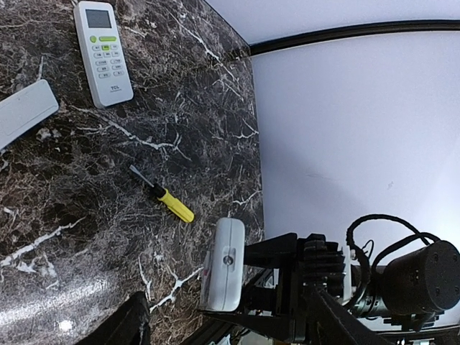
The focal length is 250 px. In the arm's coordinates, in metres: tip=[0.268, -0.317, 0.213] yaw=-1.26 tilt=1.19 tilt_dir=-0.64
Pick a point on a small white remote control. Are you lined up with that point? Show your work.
Small white remote control: pixel (99, 42)
Spot straight below the gripper: (40, 247)
Error right in the picture ≈ 0.032 m
Error up in the picture ≈ 0.228 m
Picture right, in the arm's axes = (cos(yaw), sin(yaw)) = (cos(-1.26), sin(-1.26)) = (0.306, -0.952)
Picture up, in the arm's axes = (-sin(yaw), cos(yaw)) = (0.952, 0.306)
Move = error right * picture right + error up * picture up = 0.032 * (0.306, -0.952) + 0.228 * (0.952, 0.306) = (0.227, 0.039) m
New position = tip + move = (0.268, -0.317) + (0.227, 0.039) = (0.495, -0.278) m
Distance to move = sqrt(0.227^2 + 0.039^2) = 0.230 m
Lined up (within 0.02 m)? 0.230 >= 0.02, so no
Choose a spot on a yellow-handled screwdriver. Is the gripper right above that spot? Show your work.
Yellow-handled screwdriver: pixel (175, 205)
Spot straight below the gripper: (40, 247)
Error right in the picture ≈ 0.193 m
Error up in the picture ≈ 0.047 m
Picture right, in the arm's axes = (cos(yaw), sin(yaw)) = (cos(-1.26), sin(-1.26)) = (0.306, -0.952)
Picture up, in the arm's axes = (-sin(yaw), cos(yaw)) = (0.952, 0.306)
Move = error right * picture right + error up * picture up = 0.193 * (0.306, -0.952) + 0.047 * (0.952, 0.306) = (0.104, -0.169) m
New position = tip + move = (0.268, -0.317) + (0.104, -0.169) = (0.372, -0.486) m
Distance to move = sqrt(0.104^2 + (-0.169)^2) = 0.198 m
Lined up (within 0.02 m)? 0.198 >= 0.02, so no
